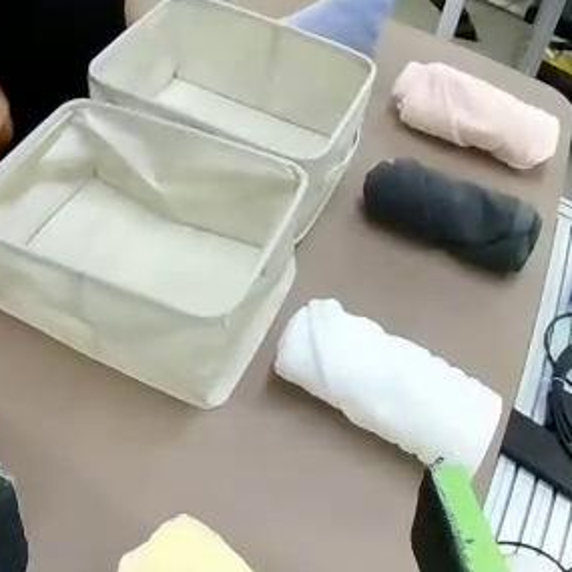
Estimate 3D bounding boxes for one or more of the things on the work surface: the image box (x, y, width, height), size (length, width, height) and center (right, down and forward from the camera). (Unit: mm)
- white rolled towel: [275, 299, 227, 175]; [212, 83, 75]; [91, 104, 673] mm

